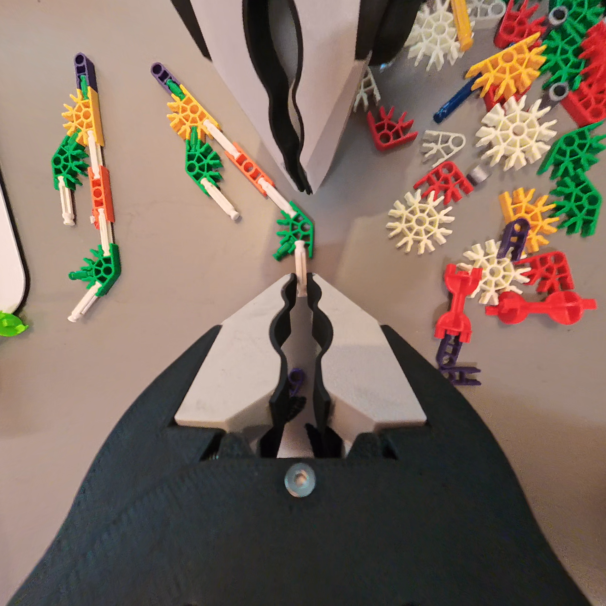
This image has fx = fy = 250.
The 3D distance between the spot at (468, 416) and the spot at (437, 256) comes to 117 mm.
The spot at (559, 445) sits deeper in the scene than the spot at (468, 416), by 87 mm.
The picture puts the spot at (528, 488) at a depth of 154 mm.
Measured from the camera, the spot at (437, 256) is 157 mm away.
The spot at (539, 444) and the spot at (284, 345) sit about 166 mm from each other.
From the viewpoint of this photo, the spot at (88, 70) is 173 mm away.
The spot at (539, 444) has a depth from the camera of 153 mm.
